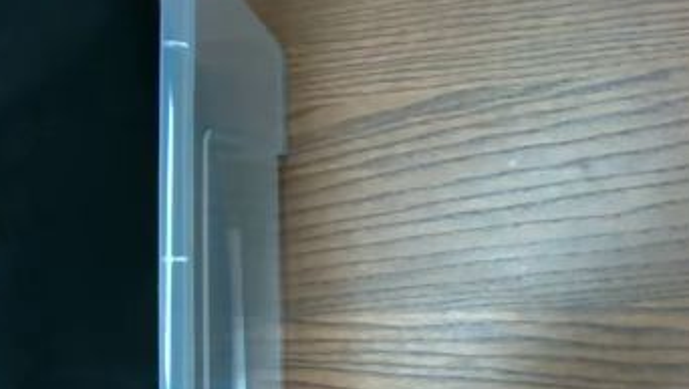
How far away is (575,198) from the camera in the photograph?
33.1 centimetres

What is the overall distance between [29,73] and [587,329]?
28.2 centimetres

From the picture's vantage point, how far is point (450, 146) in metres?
0.356

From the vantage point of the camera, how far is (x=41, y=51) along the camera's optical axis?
11.45 inches

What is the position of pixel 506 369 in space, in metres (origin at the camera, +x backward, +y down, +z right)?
(-0.332, 0.092, 0.086)

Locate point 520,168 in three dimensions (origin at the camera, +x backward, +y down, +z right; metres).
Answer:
(-0.342, -0.014, 0.094)

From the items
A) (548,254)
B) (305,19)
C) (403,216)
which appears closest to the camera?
(548,254)

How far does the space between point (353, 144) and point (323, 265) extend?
0.230 feet

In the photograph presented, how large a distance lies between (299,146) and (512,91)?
0.408ft

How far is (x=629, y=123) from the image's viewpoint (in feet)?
1.072

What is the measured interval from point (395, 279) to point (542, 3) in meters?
0.169

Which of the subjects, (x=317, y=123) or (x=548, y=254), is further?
(x=317, y=123)

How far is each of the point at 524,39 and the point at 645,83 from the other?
0.068m

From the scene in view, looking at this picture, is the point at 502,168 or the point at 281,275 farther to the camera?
the point at 281,275

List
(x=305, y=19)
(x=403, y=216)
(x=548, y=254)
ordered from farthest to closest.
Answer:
(x=305, y=19), (x=403, y=216), (x=548, y=254)

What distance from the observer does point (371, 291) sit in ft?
1.183

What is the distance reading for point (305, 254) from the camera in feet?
1.231

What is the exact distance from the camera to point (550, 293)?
32.9cm

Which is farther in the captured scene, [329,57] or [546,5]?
[329,57]

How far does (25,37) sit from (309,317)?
191 mm

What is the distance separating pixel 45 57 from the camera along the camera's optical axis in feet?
0.955

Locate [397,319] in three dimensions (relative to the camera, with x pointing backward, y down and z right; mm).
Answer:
(-354, 69, 30)

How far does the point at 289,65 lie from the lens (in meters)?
0.392
